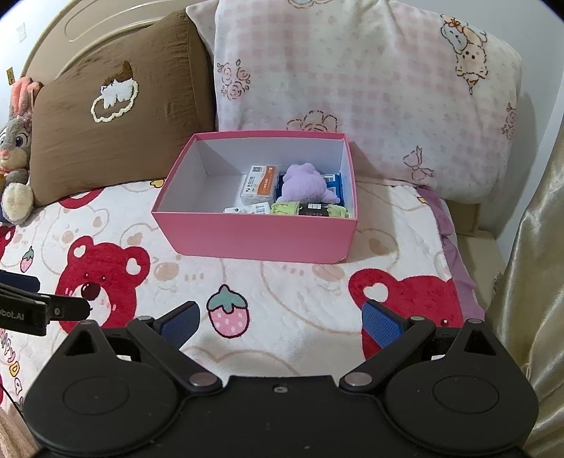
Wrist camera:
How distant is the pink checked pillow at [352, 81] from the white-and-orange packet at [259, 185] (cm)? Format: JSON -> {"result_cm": 25.1}
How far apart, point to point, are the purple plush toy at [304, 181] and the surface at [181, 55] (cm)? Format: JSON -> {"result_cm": 33.8}
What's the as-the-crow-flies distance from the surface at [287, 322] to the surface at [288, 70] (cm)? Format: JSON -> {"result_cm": 40.1}
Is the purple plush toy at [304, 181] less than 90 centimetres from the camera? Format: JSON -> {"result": true}
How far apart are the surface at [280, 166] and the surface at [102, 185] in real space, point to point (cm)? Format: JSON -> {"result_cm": 45.4}
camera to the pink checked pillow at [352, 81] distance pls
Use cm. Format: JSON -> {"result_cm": 36.9}
